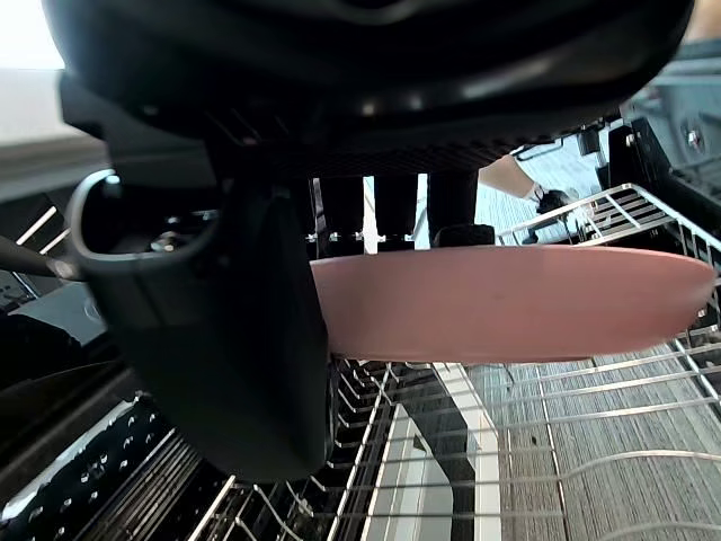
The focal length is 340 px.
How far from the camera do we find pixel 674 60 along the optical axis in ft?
0.68

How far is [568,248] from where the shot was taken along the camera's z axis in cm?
8.9

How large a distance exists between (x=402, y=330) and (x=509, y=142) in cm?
5.5

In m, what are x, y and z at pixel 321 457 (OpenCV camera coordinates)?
(-0.011, 0.044, 0.084)

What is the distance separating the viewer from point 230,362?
0.184 ft

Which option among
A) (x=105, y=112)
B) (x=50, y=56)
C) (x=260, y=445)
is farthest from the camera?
(x=50, y=56)

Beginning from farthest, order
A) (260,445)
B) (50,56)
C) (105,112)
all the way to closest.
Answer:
1. (50,56)
2. (260,445)
3. (105,112)

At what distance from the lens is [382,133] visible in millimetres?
57

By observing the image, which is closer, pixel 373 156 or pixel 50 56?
pixel 373 156

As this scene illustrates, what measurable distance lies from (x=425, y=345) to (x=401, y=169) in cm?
4.9

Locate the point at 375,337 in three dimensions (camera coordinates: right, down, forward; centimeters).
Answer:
(0.3, 1.8, 9.8)

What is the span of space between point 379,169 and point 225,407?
55mm

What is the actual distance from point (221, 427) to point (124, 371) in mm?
201

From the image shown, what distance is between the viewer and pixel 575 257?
89 mm

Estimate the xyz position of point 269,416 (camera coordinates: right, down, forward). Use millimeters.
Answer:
(-19, 27, 66)

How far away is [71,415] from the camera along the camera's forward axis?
189 mm

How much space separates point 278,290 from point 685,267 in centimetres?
10.8

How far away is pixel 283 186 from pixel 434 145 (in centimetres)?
2.9

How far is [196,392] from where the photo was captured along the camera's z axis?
61 millimetres

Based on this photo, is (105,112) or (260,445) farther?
(260,445)

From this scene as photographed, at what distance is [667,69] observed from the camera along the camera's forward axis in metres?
0.22

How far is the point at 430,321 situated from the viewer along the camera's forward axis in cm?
9.3

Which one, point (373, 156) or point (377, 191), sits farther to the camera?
point (377, 191)
